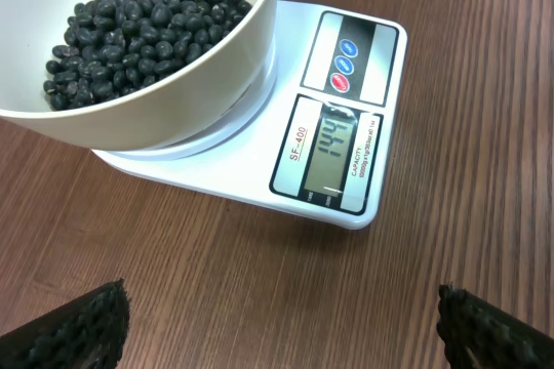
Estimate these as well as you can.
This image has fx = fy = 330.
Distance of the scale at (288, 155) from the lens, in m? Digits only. 0.198
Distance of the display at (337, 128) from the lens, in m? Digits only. 0.204
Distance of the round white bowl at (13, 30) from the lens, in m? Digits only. 0.190
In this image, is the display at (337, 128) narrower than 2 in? yes
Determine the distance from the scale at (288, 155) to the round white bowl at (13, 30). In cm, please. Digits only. 17.4
